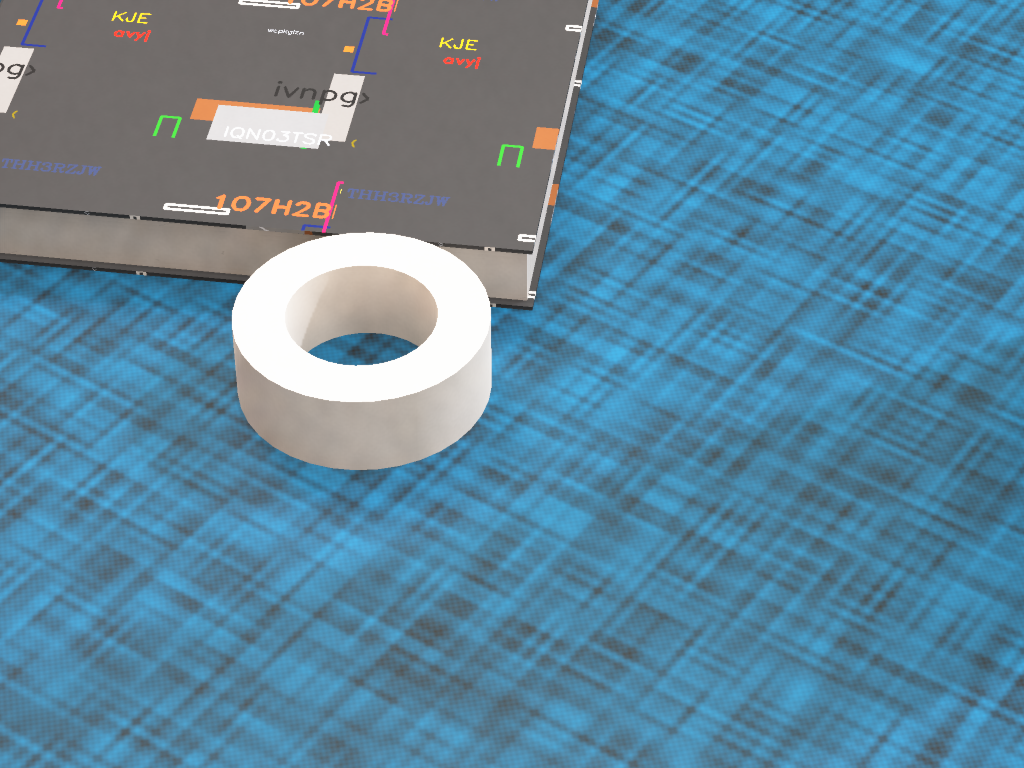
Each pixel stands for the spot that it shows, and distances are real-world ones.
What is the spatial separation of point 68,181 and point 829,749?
0.219 meters

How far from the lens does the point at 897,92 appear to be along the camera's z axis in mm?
724

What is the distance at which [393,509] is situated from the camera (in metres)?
0.620

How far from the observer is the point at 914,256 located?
67.9 centimetres

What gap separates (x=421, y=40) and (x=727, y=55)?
7.7 cm

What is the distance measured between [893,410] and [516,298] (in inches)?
3.41

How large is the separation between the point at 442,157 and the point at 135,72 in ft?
0.257

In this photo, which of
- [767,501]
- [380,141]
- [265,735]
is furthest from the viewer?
[380,141]

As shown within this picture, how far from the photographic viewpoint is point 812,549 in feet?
2.006

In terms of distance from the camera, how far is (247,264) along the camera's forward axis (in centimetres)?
67.2

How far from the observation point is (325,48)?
27.94 inches

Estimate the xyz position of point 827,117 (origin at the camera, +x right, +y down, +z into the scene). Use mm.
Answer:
(74, -63, 717)

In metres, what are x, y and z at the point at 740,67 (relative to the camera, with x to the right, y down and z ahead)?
(0.055, -0.076, 0.732)

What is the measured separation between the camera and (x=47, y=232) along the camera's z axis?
674 millimetres

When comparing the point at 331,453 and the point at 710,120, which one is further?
the point at 710,120

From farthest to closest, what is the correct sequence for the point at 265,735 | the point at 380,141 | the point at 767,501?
the point at 380,141 → the point at 767,501 → the point at 265,735

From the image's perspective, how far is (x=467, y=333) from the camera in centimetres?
63.2

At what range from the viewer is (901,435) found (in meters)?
0.636

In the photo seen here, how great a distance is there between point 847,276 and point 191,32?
165 mm

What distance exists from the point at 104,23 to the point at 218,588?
173 mm

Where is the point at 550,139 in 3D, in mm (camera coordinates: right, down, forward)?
(9, -55, 684)

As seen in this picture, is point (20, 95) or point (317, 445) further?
point (20, 95)

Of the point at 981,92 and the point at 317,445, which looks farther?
the point at 981,92
